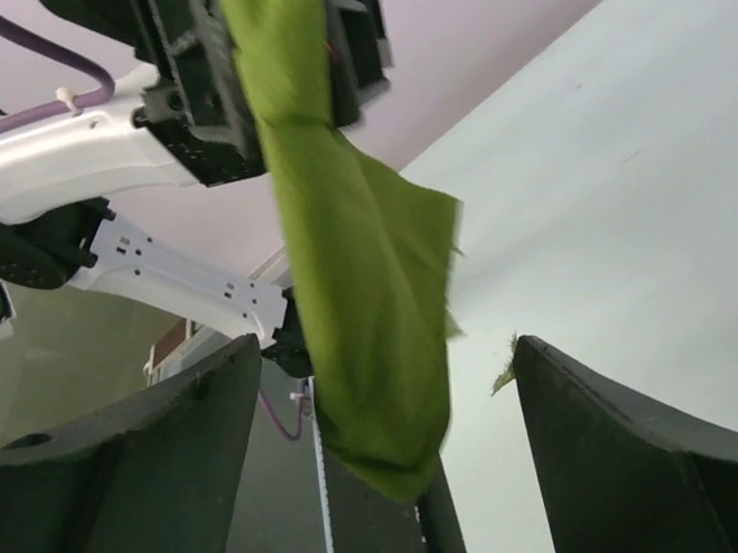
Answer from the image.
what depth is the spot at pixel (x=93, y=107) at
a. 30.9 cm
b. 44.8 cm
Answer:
a.
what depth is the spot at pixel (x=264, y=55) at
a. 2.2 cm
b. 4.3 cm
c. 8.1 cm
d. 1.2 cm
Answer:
c.
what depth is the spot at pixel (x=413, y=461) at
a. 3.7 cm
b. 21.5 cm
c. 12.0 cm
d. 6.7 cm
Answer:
c.
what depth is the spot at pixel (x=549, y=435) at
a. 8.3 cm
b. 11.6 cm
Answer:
b.
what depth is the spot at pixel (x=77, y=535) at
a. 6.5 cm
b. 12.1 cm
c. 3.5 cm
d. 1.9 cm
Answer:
a.
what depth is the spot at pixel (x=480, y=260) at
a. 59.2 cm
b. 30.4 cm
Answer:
a.
